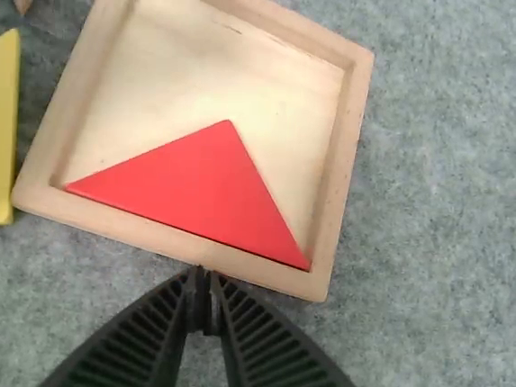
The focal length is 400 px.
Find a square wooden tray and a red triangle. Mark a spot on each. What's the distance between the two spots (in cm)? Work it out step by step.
Square wooden tray: at (160, 69), depth ≈ 16.9 cm
Red triangle: at (198, 184), depth ≈ 16.0 cm
Difference across the image ≈ 5.1 cm
Depth difference = 16.9 - 16.0 = 0.9 cm
Straight-line distance = √(difference across the image² + depth difference²) = √(5.1² + 0.9²) = 5.2 cm
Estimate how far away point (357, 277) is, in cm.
18.1
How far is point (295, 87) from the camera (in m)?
0.188
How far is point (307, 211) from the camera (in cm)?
17.9
